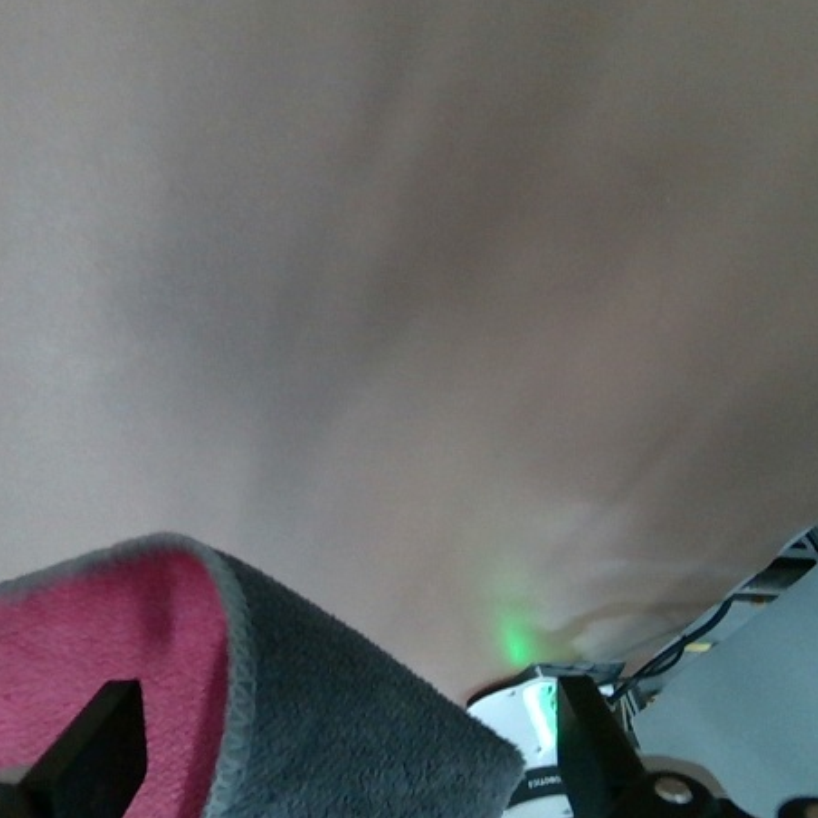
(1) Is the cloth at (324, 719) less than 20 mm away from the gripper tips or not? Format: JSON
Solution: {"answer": true}
